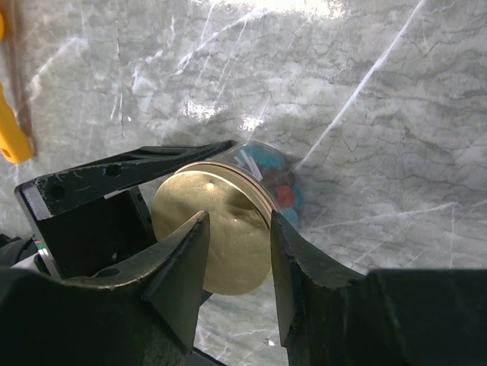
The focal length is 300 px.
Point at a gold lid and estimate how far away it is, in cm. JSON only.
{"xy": [215, 187], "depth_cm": 15.7}
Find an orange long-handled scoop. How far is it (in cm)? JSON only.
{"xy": [16, 149], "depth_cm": 31.9}
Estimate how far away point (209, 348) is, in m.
0.34
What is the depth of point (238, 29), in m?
0.19
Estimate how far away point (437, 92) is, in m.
0.15
